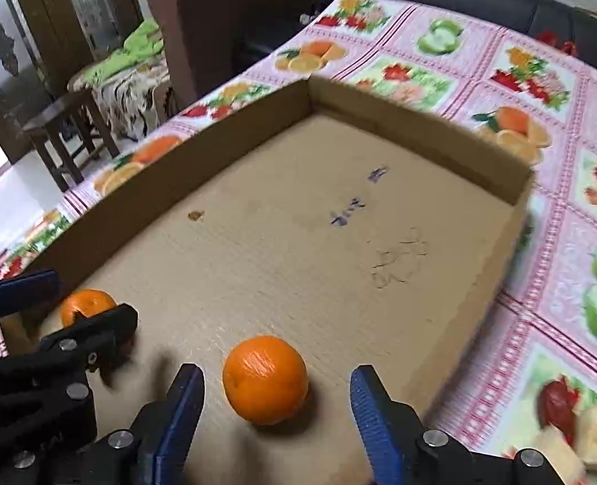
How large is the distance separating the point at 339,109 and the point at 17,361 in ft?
0.96

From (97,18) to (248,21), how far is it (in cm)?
209.0

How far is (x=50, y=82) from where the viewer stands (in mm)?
2094

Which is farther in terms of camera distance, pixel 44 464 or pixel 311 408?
pixel 311 408

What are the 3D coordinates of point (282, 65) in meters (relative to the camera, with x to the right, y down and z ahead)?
(-0.015, -0.213, 0.377)

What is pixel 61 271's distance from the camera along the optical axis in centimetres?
18.4

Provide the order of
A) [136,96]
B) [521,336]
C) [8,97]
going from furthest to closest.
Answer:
[8,97] → [136,96] → [521,336]

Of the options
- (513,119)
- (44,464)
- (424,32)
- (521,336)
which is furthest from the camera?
(424,32)

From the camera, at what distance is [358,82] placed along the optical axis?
0.34 m

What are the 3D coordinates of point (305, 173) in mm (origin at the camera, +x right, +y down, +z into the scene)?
(5, -49, 246)

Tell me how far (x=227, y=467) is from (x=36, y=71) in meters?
3.13

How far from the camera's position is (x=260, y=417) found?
4.79 inches

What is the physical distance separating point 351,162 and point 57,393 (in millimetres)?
232

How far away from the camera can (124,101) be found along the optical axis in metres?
1.56

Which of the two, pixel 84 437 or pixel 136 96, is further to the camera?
pixel 136 96

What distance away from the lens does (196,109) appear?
336mm

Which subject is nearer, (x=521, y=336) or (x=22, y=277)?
(x=22, y=277)

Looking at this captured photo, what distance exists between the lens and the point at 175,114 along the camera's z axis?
4.595ft

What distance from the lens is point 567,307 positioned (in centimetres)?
16.6

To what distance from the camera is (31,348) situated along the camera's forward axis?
15.7cm

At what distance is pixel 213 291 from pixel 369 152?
0.521 ft

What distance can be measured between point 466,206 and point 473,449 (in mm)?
154

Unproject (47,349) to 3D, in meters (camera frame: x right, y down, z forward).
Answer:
(-0.084, 0.034, 0.090)
